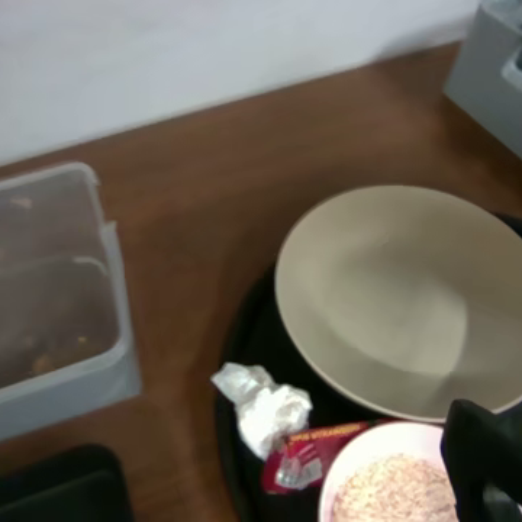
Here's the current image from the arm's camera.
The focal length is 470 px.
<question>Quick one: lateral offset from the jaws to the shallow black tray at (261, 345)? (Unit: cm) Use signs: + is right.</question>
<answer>+3.3</answer>
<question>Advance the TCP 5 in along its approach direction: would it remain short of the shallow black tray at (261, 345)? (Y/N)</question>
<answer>Y</answer>
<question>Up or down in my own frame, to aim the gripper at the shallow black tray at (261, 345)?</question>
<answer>down</answer>
